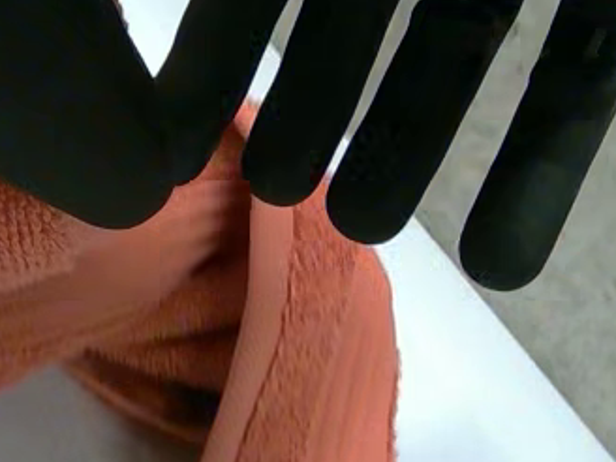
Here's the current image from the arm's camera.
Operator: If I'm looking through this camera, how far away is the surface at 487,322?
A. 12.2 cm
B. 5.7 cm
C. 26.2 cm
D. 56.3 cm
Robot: D. 56.3 cm
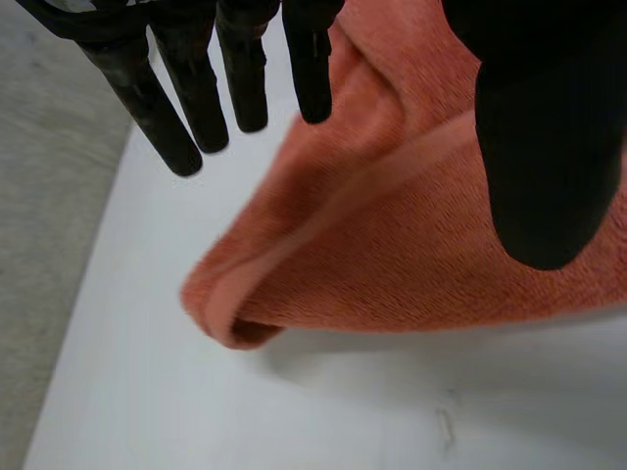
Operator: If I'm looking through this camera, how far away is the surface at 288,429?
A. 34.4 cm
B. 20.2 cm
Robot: B. 20.2 cm
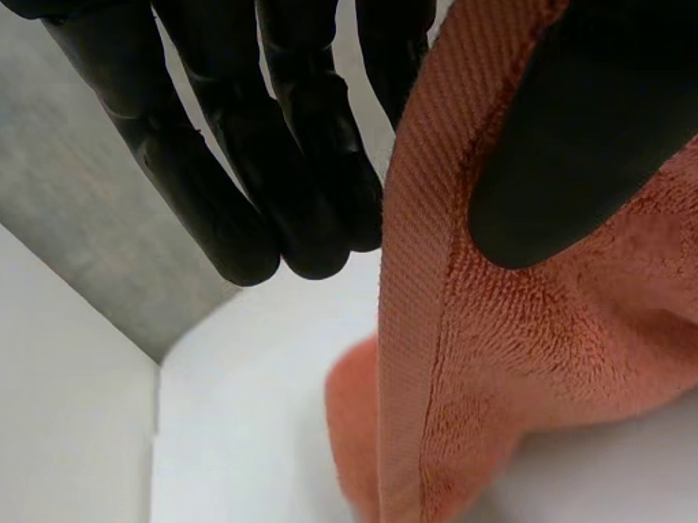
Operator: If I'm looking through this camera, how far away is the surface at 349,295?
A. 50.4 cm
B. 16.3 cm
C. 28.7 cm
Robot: A. 50.4 cm
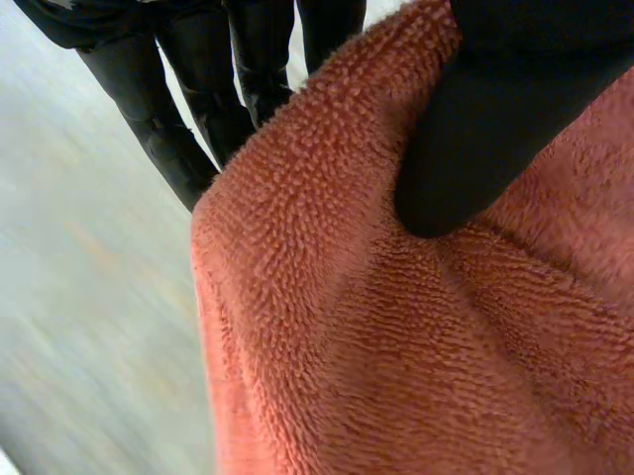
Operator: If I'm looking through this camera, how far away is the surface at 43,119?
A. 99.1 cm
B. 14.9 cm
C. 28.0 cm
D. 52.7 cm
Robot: D. 52.7 cm
